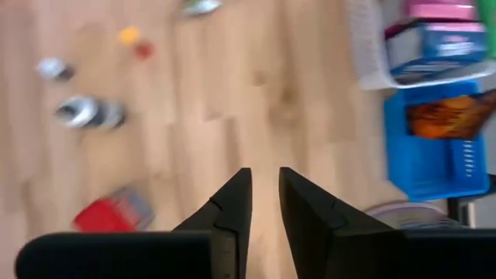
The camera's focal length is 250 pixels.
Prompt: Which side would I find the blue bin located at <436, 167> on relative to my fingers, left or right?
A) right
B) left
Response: A

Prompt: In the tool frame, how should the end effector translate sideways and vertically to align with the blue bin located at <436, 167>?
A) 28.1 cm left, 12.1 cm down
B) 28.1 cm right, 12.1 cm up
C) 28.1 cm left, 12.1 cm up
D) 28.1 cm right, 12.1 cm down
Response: D

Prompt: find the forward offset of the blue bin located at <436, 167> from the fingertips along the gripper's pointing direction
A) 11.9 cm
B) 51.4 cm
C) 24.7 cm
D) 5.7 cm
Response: C

